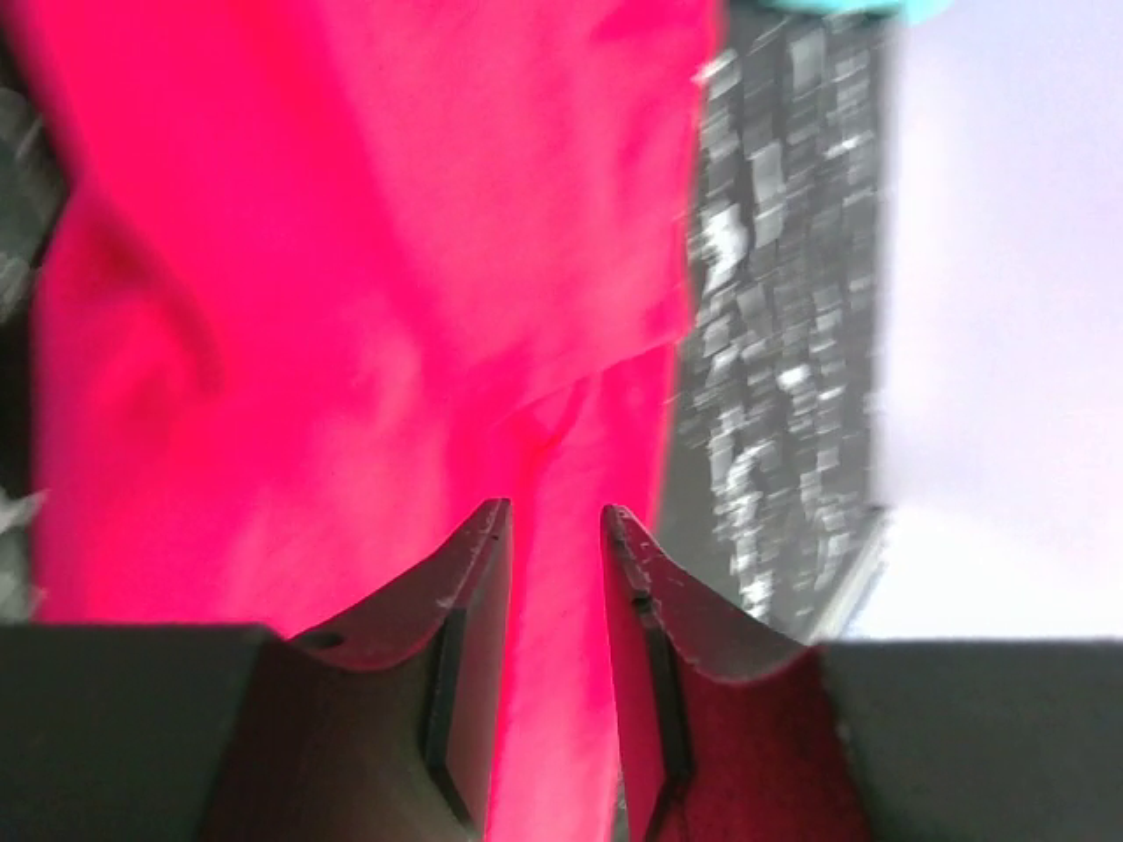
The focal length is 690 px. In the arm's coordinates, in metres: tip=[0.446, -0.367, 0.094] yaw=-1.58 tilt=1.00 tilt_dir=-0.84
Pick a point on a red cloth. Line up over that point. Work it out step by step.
Red cloth: at (360, 232)
Spot straight below the gripper: (358, 446)
Gap right in the image ≈ 0.002 m
Gap up in the image ≈ 0.060 m
Image right, in the arm's axes = (cos(yaw), sin(yaw)) = (cos(-1.58), sin(-1.58)) = (-0.009, -1.000)
Image up, in the arm's axes = (-sin(yaw), cos(yaw)) = (1.000, -0.009)
Move = gap right * image right + gap up * image up = 0.002 * (-0.009, -1.000) + 0.060 * (1.000, -0.009) = (0.060, -0.003) m
Goal = tip + move = (0.446, -0.367) + (0.060, -0.003) = (0.506, -0.370) m
Length of the move = sqrt(0.060^2 + (-0.003)^2) = 0.060 m
Lined up already (within 0.02 m)? 0.060 >= 0.02, so no
